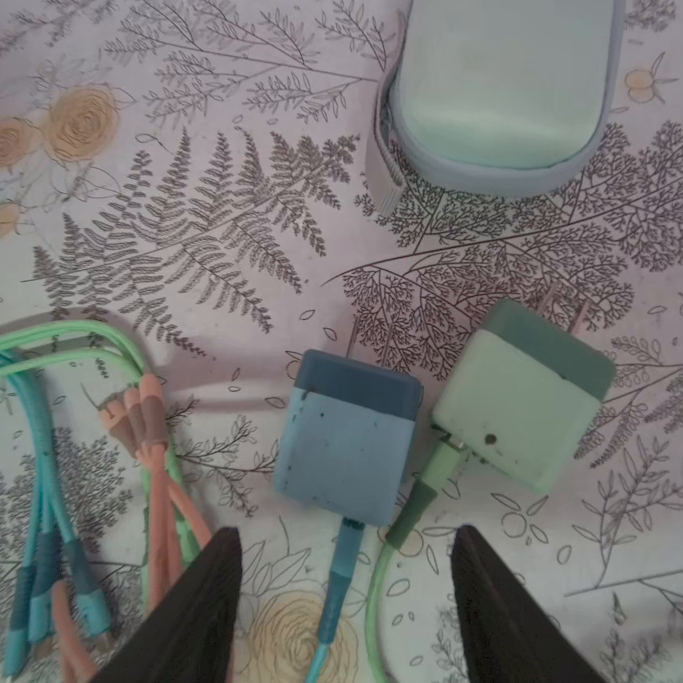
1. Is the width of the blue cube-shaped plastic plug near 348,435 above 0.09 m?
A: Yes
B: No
B
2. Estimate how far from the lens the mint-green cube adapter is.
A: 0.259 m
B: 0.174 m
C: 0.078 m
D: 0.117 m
D
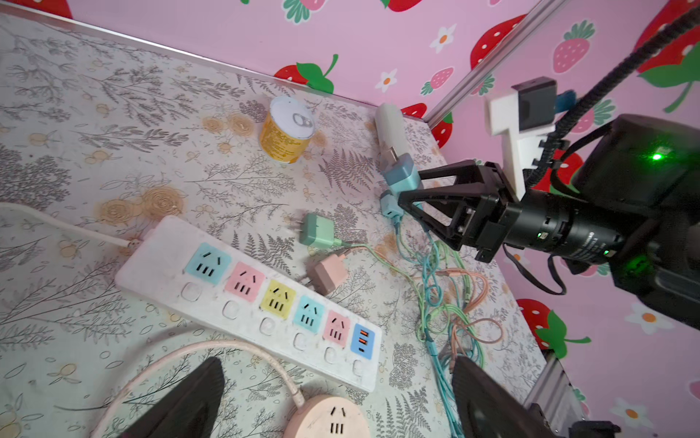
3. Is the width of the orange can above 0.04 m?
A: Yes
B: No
A
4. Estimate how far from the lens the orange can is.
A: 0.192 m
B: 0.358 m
B
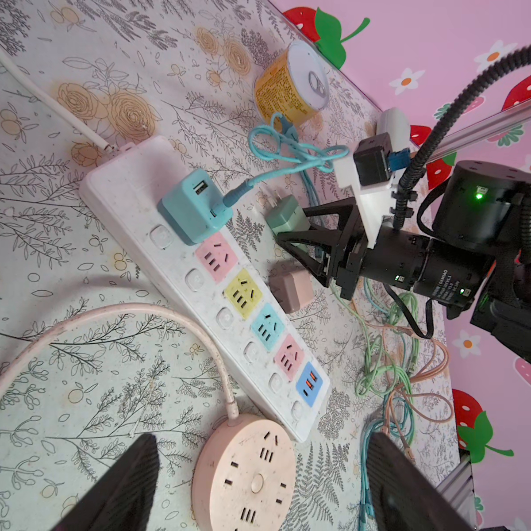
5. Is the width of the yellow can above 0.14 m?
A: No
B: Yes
A
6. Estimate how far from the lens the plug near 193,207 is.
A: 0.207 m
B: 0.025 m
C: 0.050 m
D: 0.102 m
A
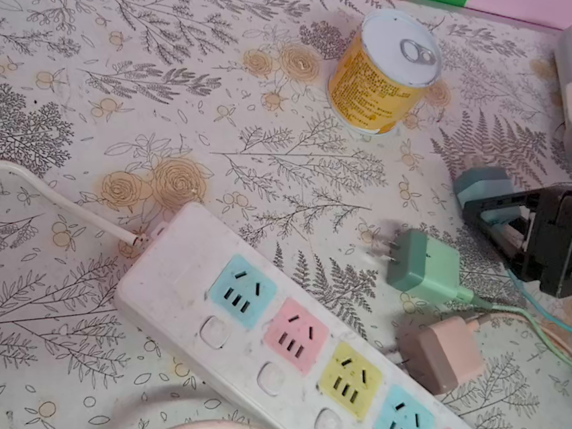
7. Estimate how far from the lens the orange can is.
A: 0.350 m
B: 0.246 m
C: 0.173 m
A
